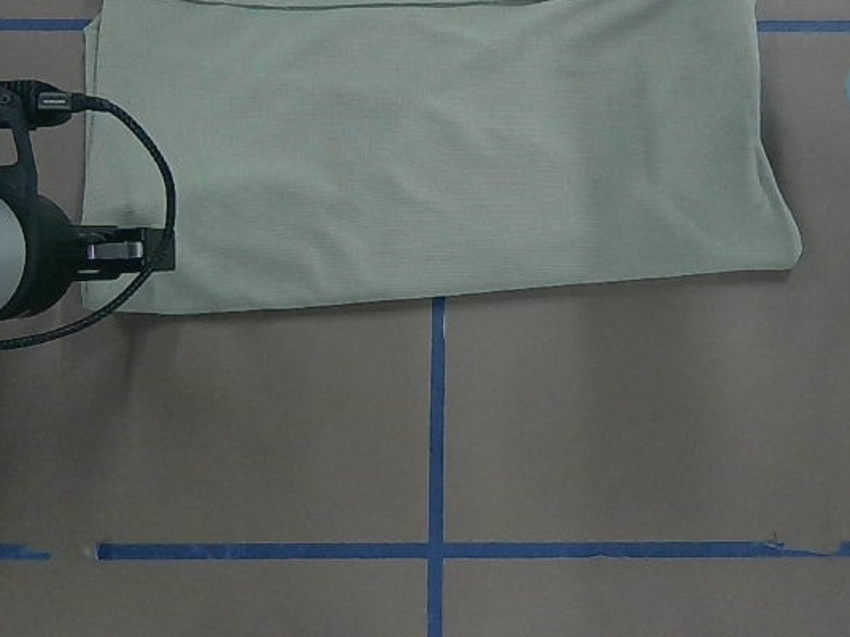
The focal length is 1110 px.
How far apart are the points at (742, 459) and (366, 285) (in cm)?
29.5
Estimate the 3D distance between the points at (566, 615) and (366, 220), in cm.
30.7
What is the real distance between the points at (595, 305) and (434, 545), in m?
0.204
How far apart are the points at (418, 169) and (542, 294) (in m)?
0.133
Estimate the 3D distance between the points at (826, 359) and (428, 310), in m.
0.293
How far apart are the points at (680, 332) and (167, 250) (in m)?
0.370
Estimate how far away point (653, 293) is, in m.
0.823
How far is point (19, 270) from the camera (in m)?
0.587
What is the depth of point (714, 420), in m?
0.791
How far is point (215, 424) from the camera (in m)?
0.787
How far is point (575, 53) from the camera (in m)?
0.879
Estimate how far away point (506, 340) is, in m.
0.806
